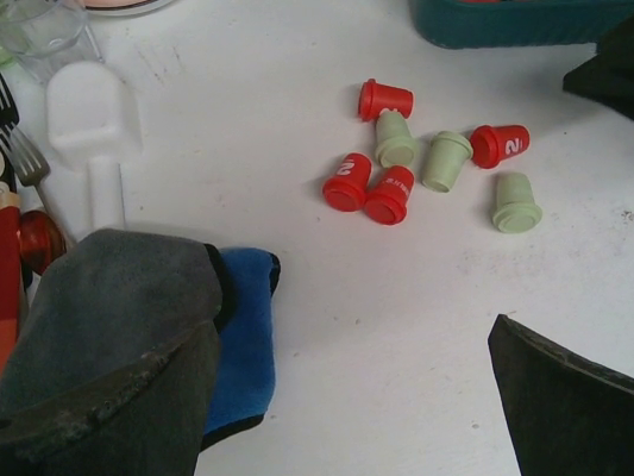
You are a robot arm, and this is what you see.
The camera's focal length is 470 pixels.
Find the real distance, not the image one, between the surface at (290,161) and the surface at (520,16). 9.2 inches
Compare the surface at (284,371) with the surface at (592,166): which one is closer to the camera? the surface at (284,371)
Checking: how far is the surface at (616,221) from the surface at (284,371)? 12.0 inches
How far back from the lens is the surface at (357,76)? 17.5 inches
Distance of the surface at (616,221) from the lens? 15.4 inches
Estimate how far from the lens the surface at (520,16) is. 15.9 inches
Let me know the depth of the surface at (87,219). 15.6 inches
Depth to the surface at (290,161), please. 16.3 inches
